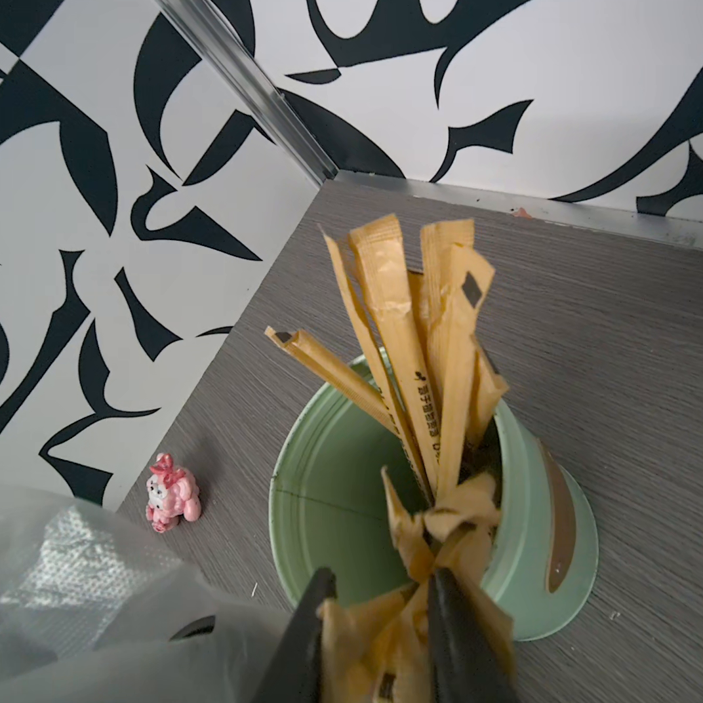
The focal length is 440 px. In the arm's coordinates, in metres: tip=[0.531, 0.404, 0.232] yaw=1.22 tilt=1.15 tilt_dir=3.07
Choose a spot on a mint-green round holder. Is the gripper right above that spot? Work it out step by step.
Mint-green round holder: pixel (327, 498)
Spot straight below the gripper: (591, 637)
Offset right in the picture ≈ -0.083 m
Offset up in the picture ≈ 0.049 m
Picture right, in the arm's axes = (cos(yaw), sin(yaw)) = (cos(1.22), sin(1.22)) = (0.344, 0.939)
Picture up, in the arm's axes = (-sin(yaw), cos(yaw)) = (-0.939, 0.344)
Move = offset right * picture right + offset up * picture up = -0.083 * (0.344, 0.939) + 0.049 * (-0.939, 0.344) = (-0.075, -0.061) m
Goal = tip + move = (0.531, 0.404) + (-0.075, -0.061) = (0.456, 0.343) m
Length of the move = sqrt((-0.075)^2 + (-0.061)^2) = 0.097 m
Lined up (within 0.02 m)? 0.097 >= 0.02, so no
